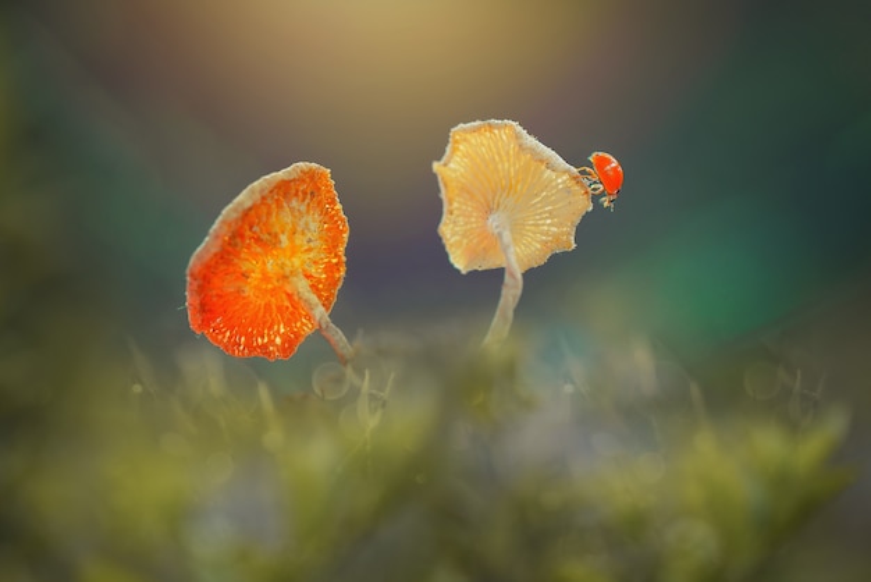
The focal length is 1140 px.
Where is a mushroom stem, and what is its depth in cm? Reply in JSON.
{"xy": [507, 284], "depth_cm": 12.6}
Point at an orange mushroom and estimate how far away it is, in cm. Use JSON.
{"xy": [505, 206], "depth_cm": 13.1}
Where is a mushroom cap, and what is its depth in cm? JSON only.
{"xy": [269, 263], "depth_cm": 12.1}
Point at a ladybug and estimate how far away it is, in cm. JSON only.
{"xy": [604, 177], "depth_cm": 13.0}
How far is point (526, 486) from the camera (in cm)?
10.6
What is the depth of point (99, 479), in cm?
10.5
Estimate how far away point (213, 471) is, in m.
0.106
